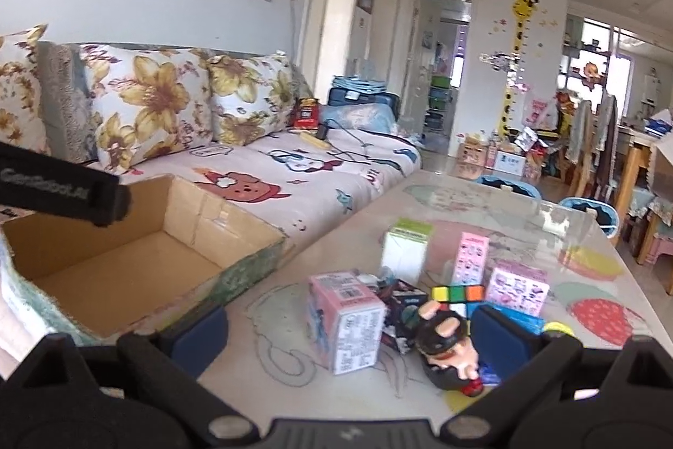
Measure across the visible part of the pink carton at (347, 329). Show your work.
Real size ≈ 8.8 cm
Opposite edges: (347, 272), (347, 373)
Apparent size = 373 - 272 = 101 px
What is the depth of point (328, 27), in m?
2.883
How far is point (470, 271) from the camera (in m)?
0.432
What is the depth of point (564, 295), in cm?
51.2
